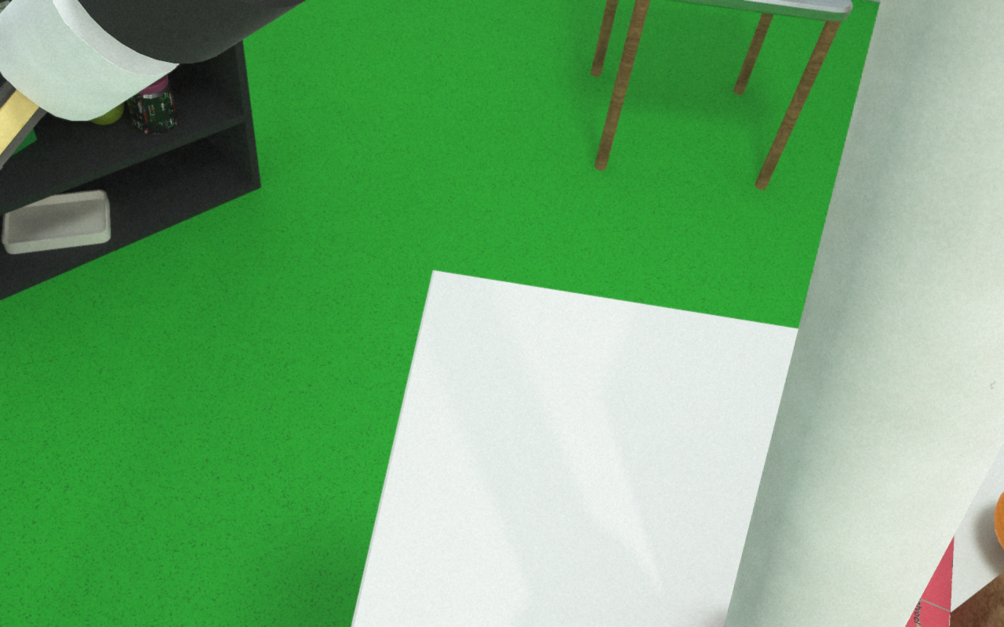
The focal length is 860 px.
the spot at pixel <184, 103> or the spot at pixel <930, 85> nearer to camera
The spot at pixel <930, 85>.

I'm wondering how far the spot at pixel <958, 599> is from the spot at pixel <964, 298>. [mm]
565 millimeters.

From where the camera stands, is the spot at pixel <952, 626> or the spot at pixel <125, 302> closer?
The spot at pixel <952, 626>.

Is the distance from the camera to the spot at pixel <446, 201> greater than the distance to the spot at pixel <964, 298>?
Yes.

